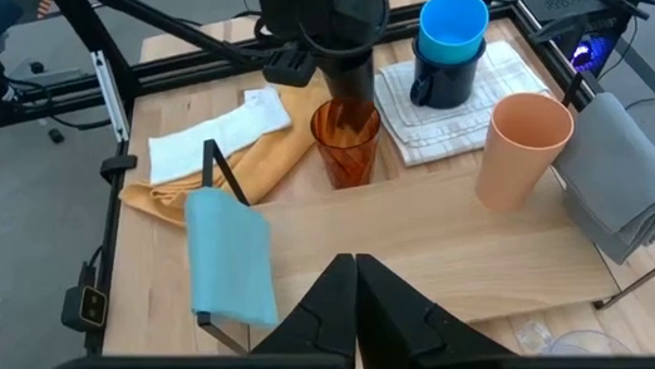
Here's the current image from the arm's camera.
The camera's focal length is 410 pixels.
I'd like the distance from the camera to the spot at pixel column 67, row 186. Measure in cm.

180.3 cm

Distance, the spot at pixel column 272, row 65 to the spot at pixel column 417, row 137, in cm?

26.8 cm

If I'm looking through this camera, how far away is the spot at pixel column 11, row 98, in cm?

76.6 cm

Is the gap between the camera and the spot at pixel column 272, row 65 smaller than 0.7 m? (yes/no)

yes

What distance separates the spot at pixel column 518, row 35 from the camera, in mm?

746 mm

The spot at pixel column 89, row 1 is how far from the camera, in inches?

26.2 in

